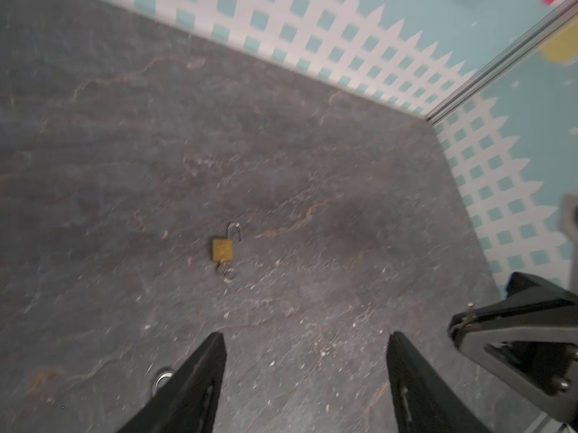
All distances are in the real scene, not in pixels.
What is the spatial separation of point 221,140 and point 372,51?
42.0cm

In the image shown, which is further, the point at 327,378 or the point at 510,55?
the point at 510,55

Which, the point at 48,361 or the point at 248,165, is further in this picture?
the point at 248,165

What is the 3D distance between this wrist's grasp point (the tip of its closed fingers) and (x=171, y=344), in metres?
0.22

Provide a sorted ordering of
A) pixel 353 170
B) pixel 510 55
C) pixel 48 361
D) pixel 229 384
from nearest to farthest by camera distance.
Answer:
pixel 48 361 → pixel 229 384 → pixel 353 170 → pixel 510 55

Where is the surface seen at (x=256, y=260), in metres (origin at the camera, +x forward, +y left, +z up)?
(0.327, 0.042, -0.054)

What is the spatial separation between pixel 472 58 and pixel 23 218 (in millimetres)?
884

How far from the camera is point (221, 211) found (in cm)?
32.9

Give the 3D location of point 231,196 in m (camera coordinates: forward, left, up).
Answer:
(0.343, 0.078, 0.026)

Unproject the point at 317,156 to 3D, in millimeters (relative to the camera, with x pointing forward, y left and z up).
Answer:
(444, -54, 105)

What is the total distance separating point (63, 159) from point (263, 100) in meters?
0.29

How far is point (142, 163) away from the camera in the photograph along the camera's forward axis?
30.7 centimetres

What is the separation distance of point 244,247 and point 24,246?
203 millimetres

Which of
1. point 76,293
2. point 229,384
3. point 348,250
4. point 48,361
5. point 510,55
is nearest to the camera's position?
point 48,361

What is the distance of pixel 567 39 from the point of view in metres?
0.49

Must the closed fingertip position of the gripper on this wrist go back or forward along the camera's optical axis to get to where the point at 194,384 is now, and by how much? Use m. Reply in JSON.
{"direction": "back", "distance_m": 0.022}

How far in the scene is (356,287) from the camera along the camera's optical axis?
1.249 feet

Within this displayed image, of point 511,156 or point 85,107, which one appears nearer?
point 85,107

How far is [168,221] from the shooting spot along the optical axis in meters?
0.30

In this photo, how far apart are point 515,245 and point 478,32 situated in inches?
19.21

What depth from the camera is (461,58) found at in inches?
22.79

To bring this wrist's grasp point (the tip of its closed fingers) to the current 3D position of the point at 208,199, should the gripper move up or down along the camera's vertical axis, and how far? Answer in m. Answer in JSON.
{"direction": "up", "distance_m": 0.070}

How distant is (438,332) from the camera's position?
425 mm

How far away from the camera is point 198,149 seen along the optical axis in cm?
34.5

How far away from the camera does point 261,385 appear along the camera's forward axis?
0.28m

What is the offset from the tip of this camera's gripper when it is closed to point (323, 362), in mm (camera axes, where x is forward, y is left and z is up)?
(223, -41, -130)

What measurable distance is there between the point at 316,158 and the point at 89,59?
34.2 cm
